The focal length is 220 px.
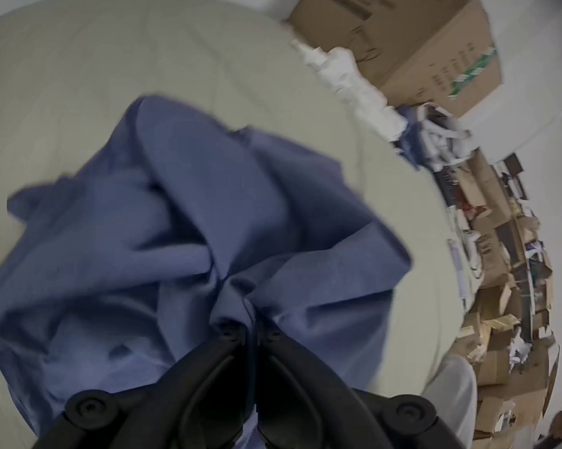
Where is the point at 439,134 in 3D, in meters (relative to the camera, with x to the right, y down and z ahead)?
(0.486, -0.266, 0.534)

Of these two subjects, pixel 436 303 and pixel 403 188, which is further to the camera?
pixel 403 188

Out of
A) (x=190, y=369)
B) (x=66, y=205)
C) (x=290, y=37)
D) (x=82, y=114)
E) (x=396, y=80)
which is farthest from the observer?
(x=290, y=37)

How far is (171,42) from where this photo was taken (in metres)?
0.25

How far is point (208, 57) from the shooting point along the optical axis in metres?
0.27

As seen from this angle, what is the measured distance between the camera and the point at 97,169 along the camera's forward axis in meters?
0.13

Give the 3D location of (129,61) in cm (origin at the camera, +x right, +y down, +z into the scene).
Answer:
(-19.1, -22.0, 19.4)

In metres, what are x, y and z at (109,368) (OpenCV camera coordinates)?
(-0.099, 0.087, 0.087)

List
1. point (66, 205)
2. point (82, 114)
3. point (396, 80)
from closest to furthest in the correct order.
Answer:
point (66, 205) → point (82, 114) → point (396, 80)

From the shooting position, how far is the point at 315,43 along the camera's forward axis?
2.001ft

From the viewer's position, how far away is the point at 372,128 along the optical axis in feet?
1.45

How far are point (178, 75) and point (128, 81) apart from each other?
0.217 ft

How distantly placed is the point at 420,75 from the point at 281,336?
67.8cm

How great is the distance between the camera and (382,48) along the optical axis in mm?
434

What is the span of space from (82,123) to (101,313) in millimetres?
176

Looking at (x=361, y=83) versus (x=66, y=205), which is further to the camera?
(x=361, y=83)

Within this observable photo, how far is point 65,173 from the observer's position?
0.12 m

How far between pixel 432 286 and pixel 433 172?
44.3 centimetres

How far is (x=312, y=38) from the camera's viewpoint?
61.3 cm

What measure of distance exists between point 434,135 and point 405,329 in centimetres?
55.1

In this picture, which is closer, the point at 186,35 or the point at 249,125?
the point at 249,125

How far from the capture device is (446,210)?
0.55 meters

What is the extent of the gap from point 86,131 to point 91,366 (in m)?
0.19
